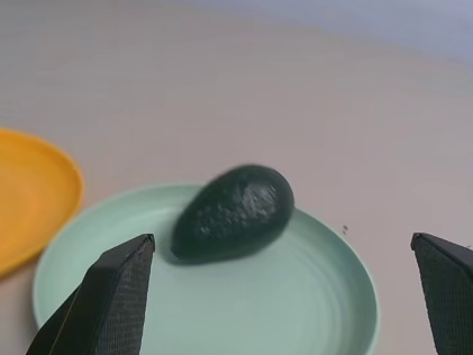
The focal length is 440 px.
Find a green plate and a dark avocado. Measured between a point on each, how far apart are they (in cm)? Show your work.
Green plate: at (275, 347), depth ≈ 24.0 cm
Dark avocado: at (229, 211), depth ≈ 25.8 cm
Gap in the image plane ≈ 7.8 cm
Depth gap = 25.8 - 24.0 = 1.8 cm
Straight-line distance = sqrt(gap in the image plane^2 + depth gap^2) = sqrt(7.8^2 + 1.8^2) = 8.0 cm
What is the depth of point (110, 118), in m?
0.420
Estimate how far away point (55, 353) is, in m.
0.081
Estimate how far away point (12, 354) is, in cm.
22.1
